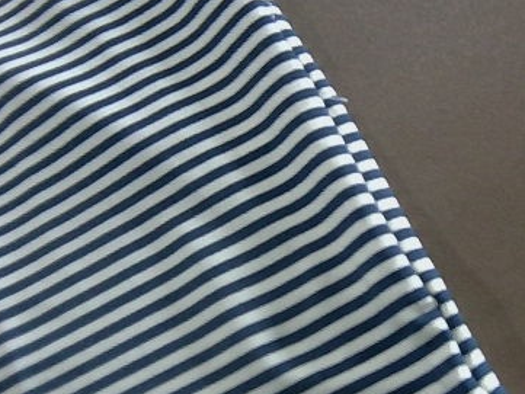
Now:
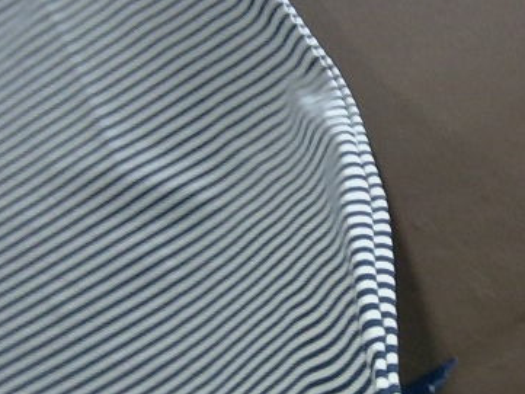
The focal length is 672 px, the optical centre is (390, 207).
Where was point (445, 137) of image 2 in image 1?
[434, 199]
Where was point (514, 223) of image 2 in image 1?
out of view
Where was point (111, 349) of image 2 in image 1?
out of view
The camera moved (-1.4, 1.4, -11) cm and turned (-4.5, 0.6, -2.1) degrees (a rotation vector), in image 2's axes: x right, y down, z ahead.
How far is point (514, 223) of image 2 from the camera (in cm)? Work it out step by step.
In image 1: out of view, so can't triangulate
Estimated depth ≈ 27.5 cm
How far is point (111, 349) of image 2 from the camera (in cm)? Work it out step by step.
In image 1: out of view, so can't triangulate
Estimated depth ≈ 28.2 cm
